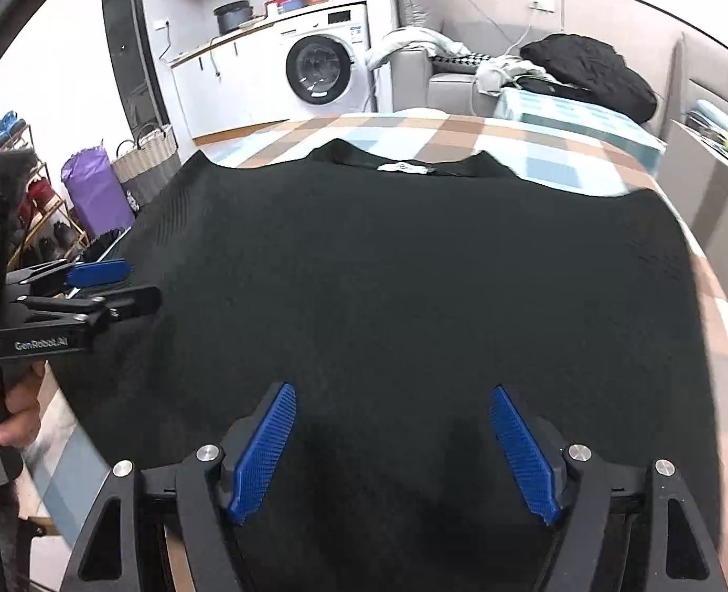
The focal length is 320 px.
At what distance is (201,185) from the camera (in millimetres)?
356

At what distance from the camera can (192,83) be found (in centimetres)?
227.3

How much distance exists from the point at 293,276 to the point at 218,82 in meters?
3.08

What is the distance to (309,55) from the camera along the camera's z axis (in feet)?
6.08

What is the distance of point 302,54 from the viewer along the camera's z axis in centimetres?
183.8

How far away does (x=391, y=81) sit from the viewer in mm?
1679

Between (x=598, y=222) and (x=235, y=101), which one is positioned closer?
(x=598, y=222)

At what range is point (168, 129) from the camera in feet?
4.58

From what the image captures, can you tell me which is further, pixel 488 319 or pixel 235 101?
pixel 235 101

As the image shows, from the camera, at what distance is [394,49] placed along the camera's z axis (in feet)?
4.86

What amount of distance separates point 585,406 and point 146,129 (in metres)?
3.28

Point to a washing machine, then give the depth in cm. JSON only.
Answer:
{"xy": [326, 69], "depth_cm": 190.5}

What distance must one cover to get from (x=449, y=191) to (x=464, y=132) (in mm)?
230

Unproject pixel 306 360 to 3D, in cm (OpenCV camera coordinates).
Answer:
(-3.2, 3.5, 17.0)

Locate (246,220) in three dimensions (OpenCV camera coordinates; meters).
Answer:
(-0.117, -0.074, 0.296)

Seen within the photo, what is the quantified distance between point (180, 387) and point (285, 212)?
18.5 centimetres

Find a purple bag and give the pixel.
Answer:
(93, 192)

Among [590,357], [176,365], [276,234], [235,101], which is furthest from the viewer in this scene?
[235,101]

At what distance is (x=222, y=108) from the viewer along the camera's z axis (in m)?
2.45
